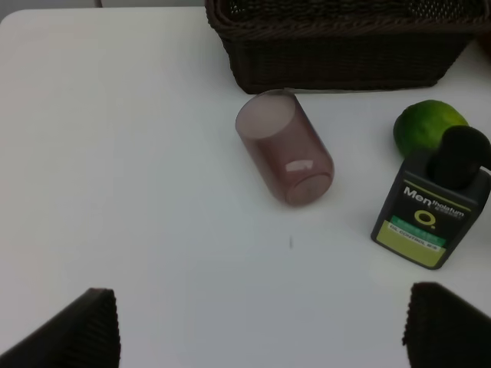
### I want to know how far the mauve cup at (284, 145) is from the dark green black-capped bottle at (439, 195).
A: 13.7 centimetres
B: 3.1 centimetres
C: 28.6 centimetres
D: 6.6 centimetres
A

### how far is it the green fruit at (420, 128) to the dark brown basket at (360, 45)
A: 10.4 centimetres
B: 36.7 centimetres
C: 5.5 centimetres
D: 19.5 centimetres
A

### Tell me the distance between the camera and the dark green black-capped bottle at (439, 195).
A: 58.2 centimetres
B: 18.8 centimetres
C: 10.7 centimetres
D: 33.0 centimetres
D

